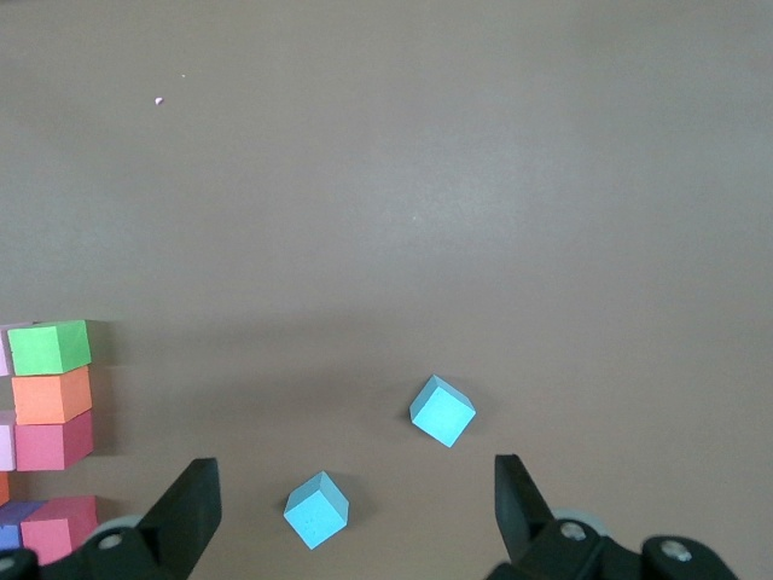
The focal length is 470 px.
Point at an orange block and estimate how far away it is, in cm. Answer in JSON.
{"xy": [50, 399], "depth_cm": 58.0}
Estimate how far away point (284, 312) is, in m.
0.635
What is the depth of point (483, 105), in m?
0.614
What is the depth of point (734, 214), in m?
0.634
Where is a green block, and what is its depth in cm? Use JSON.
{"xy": [52, 347], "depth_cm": 57.1}
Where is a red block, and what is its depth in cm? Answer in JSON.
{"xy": [46, 447], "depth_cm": 58.3}
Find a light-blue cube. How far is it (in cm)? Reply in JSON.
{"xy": [318, 506], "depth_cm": 60.2}
